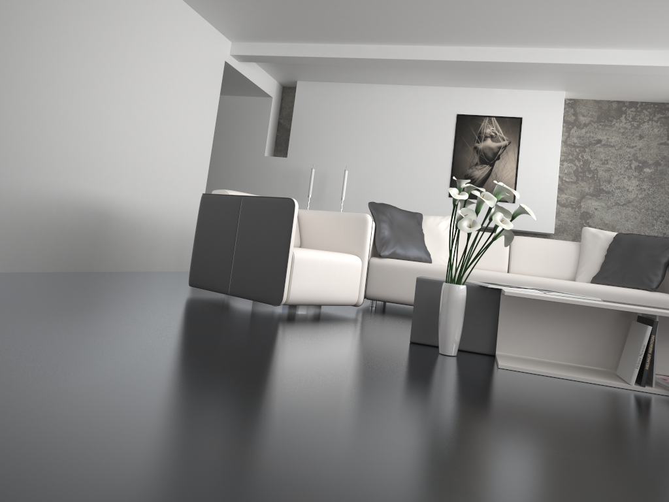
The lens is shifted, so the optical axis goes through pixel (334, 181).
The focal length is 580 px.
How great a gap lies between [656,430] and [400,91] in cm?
574

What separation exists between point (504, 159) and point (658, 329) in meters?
4.26

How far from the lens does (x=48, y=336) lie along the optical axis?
1.89m

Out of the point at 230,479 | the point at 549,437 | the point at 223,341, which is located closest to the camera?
the point at 230,479

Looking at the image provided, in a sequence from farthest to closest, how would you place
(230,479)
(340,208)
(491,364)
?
(340,208) → (491,364) → (230,479)

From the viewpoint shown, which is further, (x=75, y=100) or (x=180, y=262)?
(x=180, y=262)

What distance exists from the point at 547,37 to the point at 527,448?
4506mm

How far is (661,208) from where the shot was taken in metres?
6.38

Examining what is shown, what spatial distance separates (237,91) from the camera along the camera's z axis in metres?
7.43

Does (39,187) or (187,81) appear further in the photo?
(187,81)

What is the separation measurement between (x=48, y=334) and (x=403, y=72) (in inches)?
208

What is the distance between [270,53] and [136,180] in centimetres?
212

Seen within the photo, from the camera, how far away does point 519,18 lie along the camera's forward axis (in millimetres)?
4832

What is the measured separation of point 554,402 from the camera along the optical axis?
185cm

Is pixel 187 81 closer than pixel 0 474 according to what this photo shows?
No

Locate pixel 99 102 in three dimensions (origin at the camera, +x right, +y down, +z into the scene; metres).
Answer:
(-1.78, -0.60, 4.36)

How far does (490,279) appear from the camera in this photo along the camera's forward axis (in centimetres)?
416

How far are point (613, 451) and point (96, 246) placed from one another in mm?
3985

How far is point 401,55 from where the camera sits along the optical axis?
18.9 feet

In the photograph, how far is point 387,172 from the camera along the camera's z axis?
22.9 feet

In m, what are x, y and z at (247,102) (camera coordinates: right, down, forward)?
(-1.16, -1.06, 7.63)

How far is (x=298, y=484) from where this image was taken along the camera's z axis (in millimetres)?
974

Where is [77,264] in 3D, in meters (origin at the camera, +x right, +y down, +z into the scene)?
(-1.91, 0.61, 4.28)
